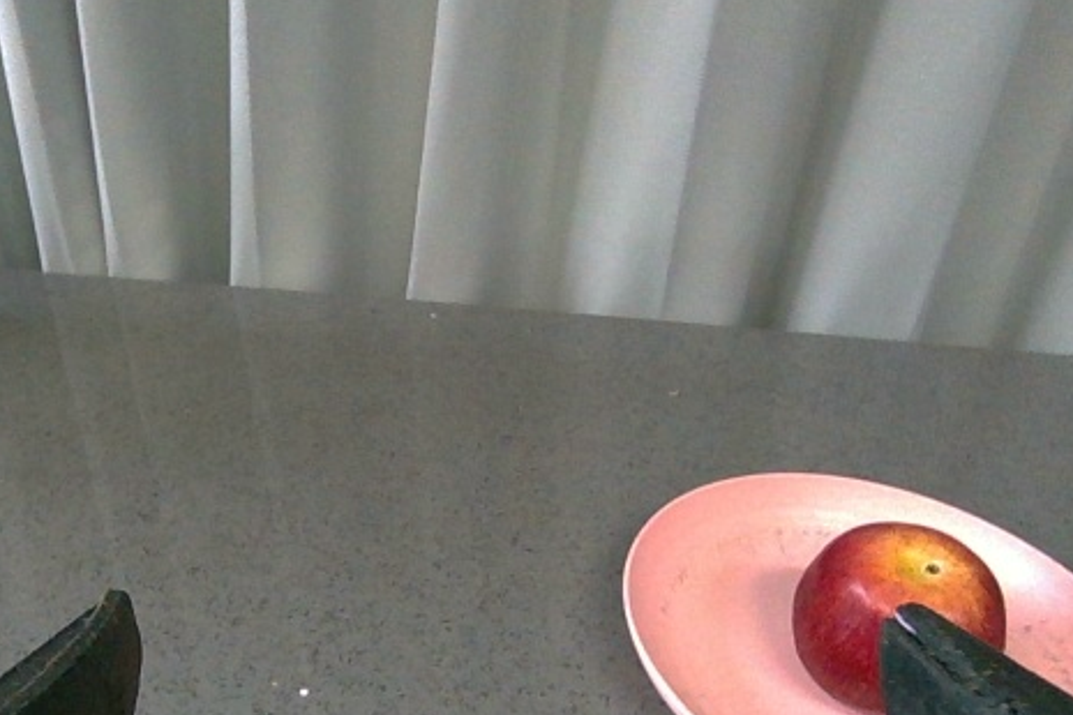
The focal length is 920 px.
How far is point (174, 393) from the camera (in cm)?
63.4
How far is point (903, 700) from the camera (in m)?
0.096
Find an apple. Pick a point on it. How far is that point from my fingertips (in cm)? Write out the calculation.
Where the fingertips would meet: pixel (497, 631), depth ≈ 10.2 cm
Apple: pixel (880, 593), depth ≈ 36.6 cm
Ahead = object depth − fingertip depth = 36.6 − 10.2 = 26.4 cm
Right of the fingertips ≈ 17.6 cm
Down from the fingertips ≈ 4.1 cm
Distance = √(ahead² + right² + down²) = √(26.4² + 17.6² + 4.1²) = 32.0 cm
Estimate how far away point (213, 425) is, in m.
0.598
